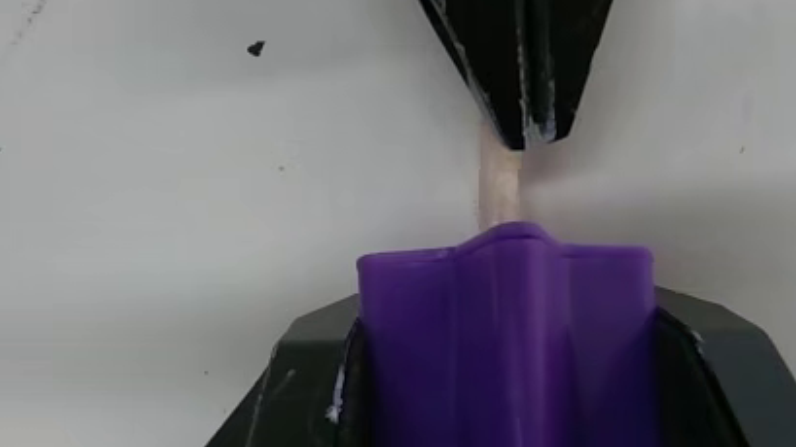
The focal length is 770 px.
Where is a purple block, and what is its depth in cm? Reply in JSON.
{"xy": [510, 335], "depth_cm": 7.6}
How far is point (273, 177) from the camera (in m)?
0.105
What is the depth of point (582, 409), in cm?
8.0
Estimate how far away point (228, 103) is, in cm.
10.8
